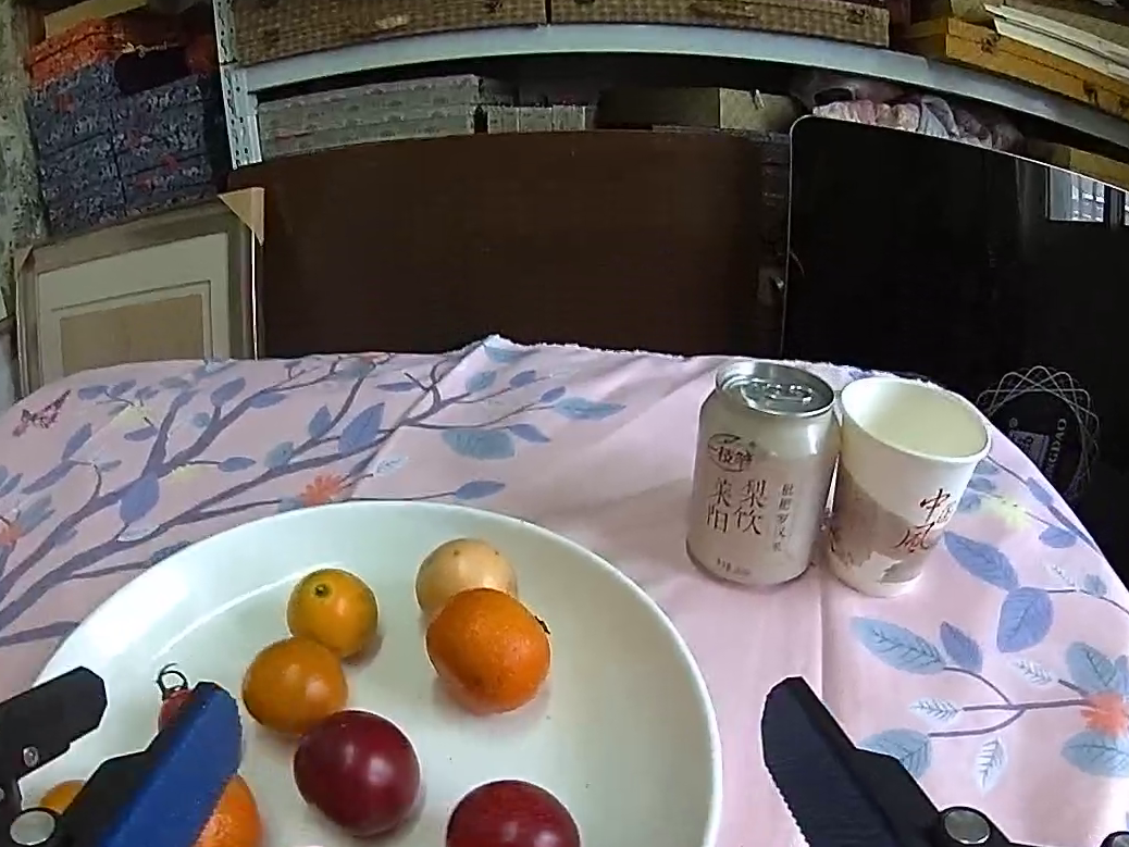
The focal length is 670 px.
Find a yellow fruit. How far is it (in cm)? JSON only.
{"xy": [459, 567], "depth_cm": 26.0}
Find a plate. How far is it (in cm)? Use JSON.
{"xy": [617, 734], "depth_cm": 22.3}
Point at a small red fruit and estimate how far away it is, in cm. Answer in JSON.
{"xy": [513, 846], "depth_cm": 16.1}
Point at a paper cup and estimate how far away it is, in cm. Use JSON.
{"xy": [919, 483], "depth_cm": 23.6}
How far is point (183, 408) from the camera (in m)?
0.48
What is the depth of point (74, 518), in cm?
37.2
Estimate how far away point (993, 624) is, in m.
0.24
